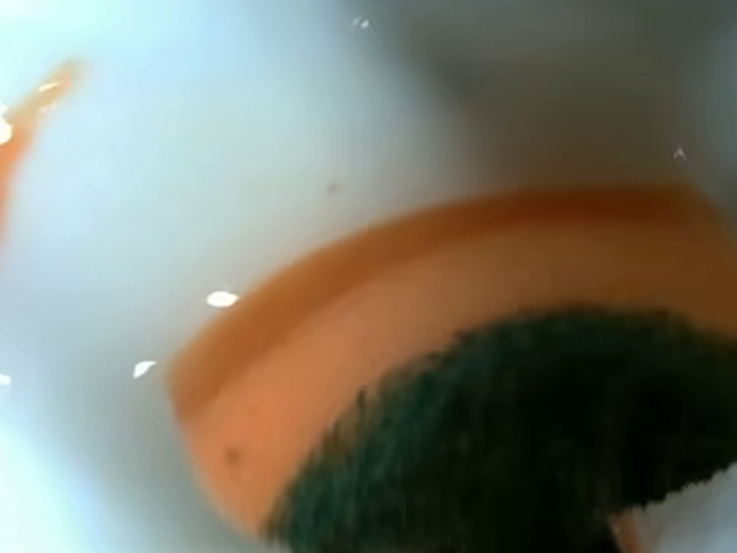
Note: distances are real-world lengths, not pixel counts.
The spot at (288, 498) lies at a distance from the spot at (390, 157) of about 4.0 cm.
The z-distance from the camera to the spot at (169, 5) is 6.8 cm.
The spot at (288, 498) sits 8.9 cm from the camera.
